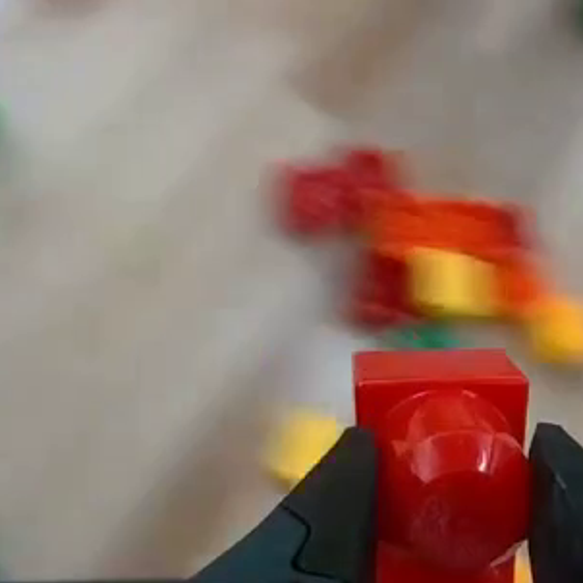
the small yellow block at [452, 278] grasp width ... 47 mm
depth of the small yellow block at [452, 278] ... 317 mm
